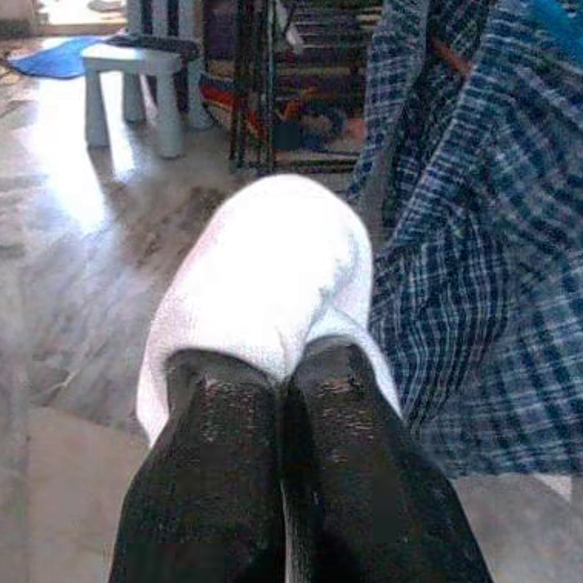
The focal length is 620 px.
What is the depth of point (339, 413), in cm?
6.8
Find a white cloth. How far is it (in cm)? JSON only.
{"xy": [274, 279], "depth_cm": 8.9}
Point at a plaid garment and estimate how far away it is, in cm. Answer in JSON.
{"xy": [506, 174], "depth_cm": 40.1}
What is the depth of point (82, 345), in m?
1.164
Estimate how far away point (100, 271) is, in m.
1.335
